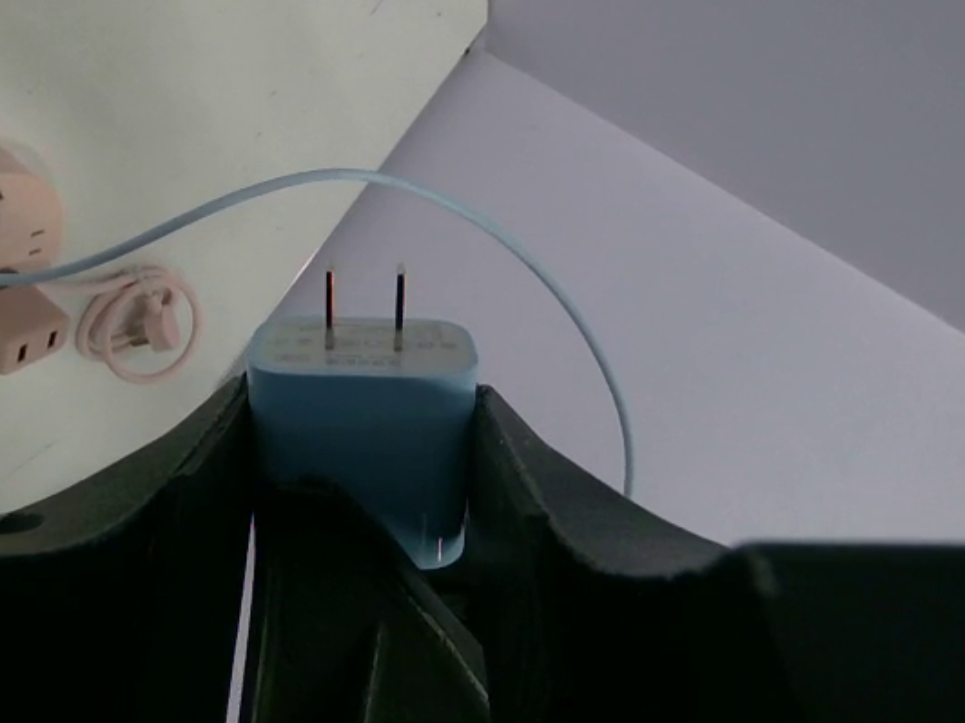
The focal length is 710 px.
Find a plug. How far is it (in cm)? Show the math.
Position in the image: (360, 401)
Edges: (251, 404), (470, 423)
Size in pixels = √((470 − 251)² + (423 − 404)²) = 220 px
True size ≈ 3.8 cm
Depth = focal length × true size ÷ size in pixels = 710 × 3.8 ÷ 220 = 12.3 cm
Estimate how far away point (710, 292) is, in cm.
83.6
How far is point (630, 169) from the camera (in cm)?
87.8
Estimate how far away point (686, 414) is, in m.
0.813
